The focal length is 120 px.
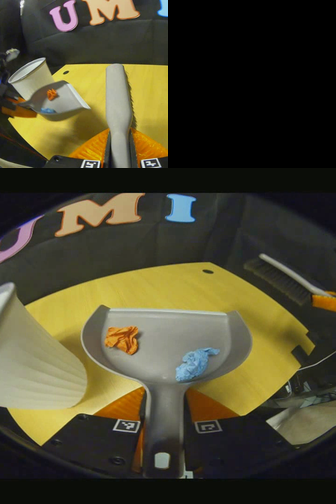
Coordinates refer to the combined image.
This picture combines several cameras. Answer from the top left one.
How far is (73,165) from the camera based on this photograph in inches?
2.46

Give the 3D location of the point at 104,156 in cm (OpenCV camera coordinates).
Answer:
(1.3, 6.8, 7.7)

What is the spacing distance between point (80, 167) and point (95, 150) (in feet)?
0.11

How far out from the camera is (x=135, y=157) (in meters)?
0.07

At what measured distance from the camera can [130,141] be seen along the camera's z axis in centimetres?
9.5

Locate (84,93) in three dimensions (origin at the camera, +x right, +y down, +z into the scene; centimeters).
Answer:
(0.0, 3.8, 42.9)

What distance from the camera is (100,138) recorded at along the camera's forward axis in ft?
0.36

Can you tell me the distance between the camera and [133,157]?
0.07m

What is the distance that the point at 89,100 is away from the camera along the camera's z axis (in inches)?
15.14

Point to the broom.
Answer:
(118, 94)

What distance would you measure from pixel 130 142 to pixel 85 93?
1.098 feet

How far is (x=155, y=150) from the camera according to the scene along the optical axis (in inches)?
2.76

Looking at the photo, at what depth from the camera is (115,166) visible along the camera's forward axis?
2.97 inches
